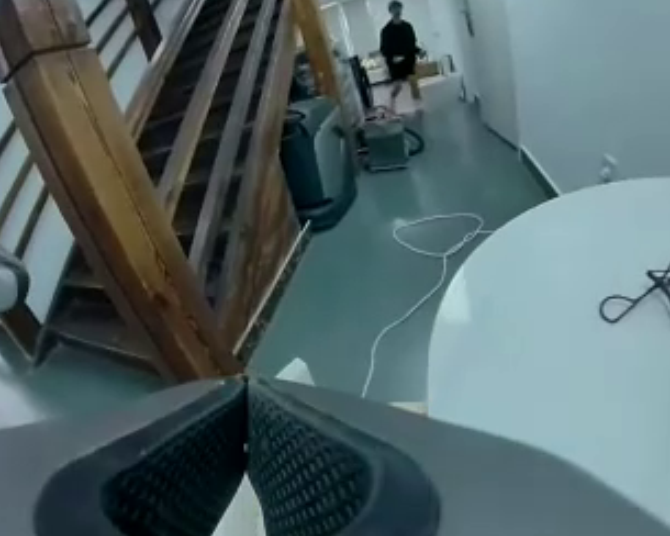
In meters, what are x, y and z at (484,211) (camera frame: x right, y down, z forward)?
(0.820, -0.285, 1.792)

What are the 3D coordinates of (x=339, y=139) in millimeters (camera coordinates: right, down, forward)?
(48, -786, 1970)

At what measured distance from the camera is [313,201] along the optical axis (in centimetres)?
191.8

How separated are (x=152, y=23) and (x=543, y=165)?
3132 mm

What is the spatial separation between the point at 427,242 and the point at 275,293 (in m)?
0.791

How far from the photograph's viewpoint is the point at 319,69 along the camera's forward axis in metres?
2.107

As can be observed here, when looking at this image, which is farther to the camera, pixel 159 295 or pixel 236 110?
pixel 236 110

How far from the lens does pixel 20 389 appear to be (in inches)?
48.76

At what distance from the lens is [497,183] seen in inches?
79.40

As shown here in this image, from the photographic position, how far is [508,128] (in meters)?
2.298

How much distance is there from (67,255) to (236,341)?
133.9cm

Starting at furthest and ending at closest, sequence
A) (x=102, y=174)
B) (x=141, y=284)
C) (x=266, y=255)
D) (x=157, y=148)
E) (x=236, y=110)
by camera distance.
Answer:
(x=157, y=148)
(x=266, y=255)
(x=236, y=110)
(x=141, y=284)
(x=102, y=174)

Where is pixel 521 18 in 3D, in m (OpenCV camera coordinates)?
(1.094, -1.280, 1.466)

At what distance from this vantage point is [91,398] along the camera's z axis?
119.2 centimetres

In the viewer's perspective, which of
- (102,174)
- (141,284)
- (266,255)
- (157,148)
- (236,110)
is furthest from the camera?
(157,148)

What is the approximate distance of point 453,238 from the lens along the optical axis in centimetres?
166.8

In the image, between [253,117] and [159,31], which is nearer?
[253,117]

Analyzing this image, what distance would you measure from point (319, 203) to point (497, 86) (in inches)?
67.09

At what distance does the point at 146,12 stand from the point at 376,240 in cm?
268.3

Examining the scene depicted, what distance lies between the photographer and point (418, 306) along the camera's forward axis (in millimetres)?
1360

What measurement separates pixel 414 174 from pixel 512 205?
2.671ft

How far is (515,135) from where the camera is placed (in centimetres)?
219.0
